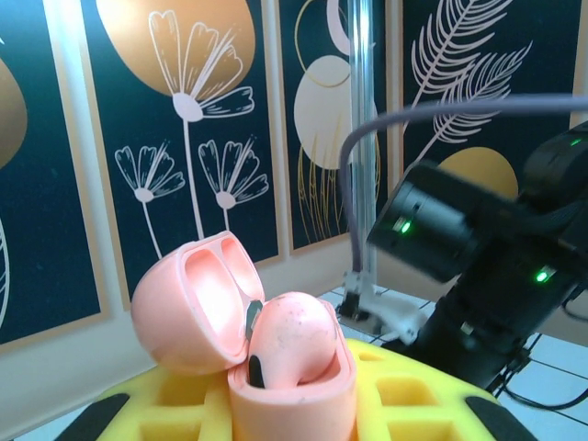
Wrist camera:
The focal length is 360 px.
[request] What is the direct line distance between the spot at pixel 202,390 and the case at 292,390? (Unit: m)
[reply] 0.022 meters
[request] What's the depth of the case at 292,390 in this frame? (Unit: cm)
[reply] 5.5 centimeters
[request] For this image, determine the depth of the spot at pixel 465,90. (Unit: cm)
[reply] 70.7 centimeters
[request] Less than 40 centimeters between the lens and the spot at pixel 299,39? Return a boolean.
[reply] false
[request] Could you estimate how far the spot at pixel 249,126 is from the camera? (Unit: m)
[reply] 0.680 meters
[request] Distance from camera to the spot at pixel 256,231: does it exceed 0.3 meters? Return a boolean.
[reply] true
